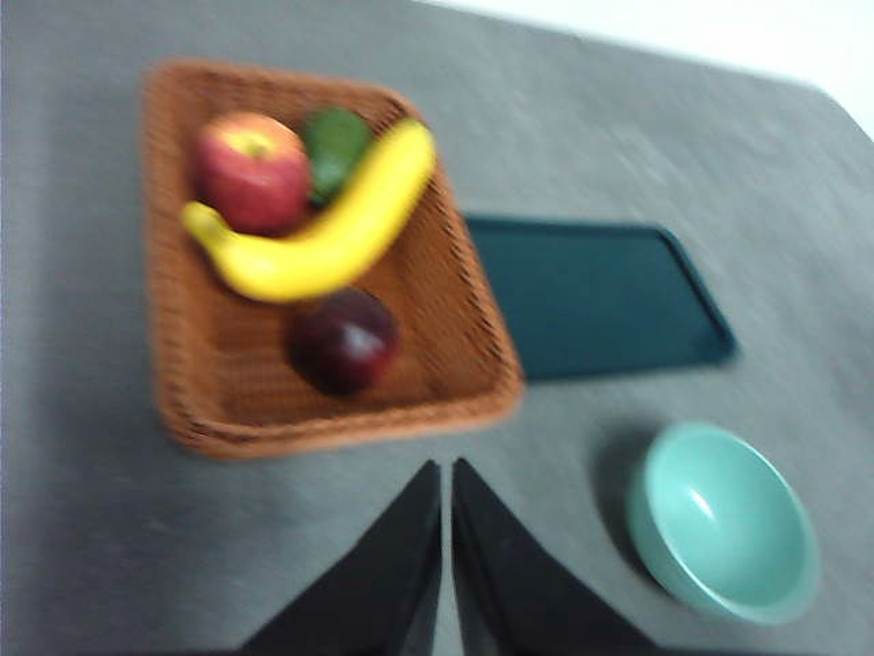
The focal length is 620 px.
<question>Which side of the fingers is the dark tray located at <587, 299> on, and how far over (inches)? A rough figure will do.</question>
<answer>Just about 5 in right.</answer>
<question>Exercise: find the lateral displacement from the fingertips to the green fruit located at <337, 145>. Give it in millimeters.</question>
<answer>Something like 75 mm left.</answer>
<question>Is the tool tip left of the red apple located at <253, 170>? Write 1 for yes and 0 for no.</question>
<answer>0</answer>
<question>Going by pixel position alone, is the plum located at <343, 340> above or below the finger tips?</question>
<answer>The plum located at <343, 340> appears above the finger tips in the picture.</answer>
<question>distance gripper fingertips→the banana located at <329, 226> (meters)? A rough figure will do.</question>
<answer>Around 0.30 m, I'd say.</answer>
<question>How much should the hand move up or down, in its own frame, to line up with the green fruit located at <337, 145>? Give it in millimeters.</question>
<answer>It's 40 mm up in the gripper's frame.</answer>
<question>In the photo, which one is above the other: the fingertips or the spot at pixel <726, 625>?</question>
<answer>The fingertips appear above the spot at pixel <726, 625> in the photo.</answer>
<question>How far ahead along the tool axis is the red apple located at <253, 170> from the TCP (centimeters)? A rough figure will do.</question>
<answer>Around 27 cm to go.</answer>
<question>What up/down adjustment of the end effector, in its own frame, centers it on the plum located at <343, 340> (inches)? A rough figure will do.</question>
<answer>The gripper should go 2 in down.</answer>
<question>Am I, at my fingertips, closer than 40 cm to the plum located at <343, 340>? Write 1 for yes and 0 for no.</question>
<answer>1</answer>
